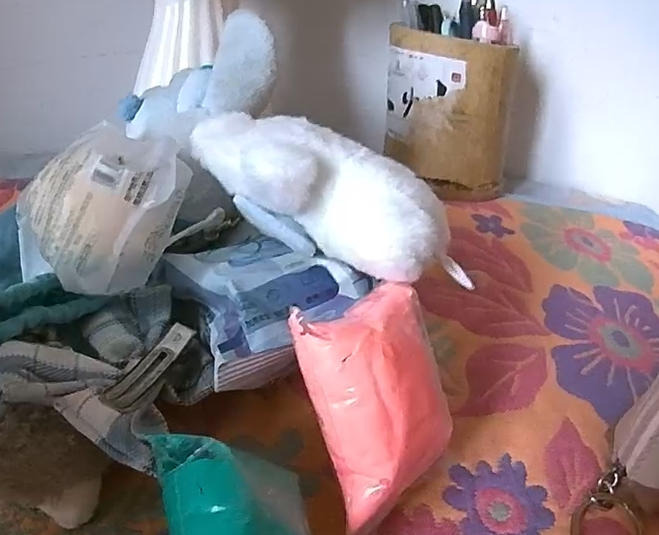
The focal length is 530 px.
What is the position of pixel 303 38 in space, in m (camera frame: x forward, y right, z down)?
(0.406, -0.015, -0.191)

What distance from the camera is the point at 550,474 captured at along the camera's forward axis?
6.76 inches

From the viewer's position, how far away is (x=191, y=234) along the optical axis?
215 millimetres

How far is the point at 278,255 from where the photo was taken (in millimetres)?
178

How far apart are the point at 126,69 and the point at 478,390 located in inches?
15.25

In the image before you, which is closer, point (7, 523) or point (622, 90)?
point (7, 523)

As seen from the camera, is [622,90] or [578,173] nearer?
[622,90]

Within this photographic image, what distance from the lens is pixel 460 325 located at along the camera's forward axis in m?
0.246

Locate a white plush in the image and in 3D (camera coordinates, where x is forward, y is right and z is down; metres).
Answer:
[324,204], at (0.160, -0.001, -0.019)

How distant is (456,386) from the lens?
0.209 meters

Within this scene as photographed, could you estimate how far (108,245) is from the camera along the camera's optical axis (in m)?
0.160

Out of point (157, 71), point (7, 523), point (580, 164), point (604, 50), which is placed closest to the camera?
point (7, 523)

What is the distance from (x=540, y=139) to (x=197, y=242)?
1.140ft

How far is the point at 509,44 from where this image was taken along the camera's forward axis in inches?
13.76

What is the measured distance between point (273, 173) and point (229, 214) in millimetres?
68

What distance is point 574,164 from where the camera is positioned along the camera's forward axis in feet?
1.473

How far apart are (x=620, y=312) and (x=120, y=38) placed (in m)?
0.427

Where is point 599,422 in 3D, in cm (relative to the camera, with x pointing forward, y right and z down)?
(19.7, 11.7, 5.9)
